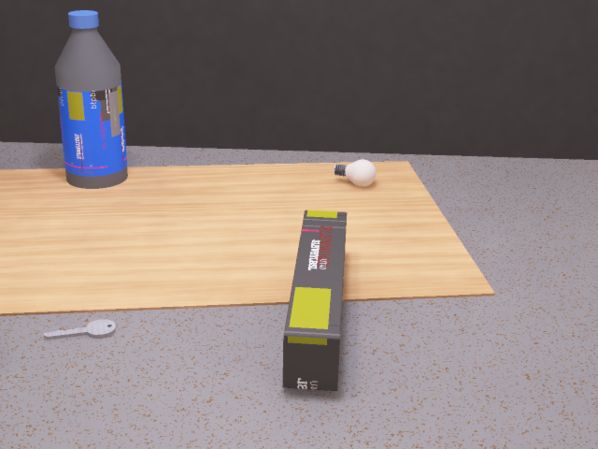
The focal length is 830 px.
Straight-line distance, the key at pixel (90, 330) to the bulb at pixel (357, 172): 378 mm.
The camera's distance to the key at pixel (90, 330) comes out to 653 mm.
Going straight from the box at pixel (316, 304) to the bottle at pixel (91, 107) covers 395 mm.
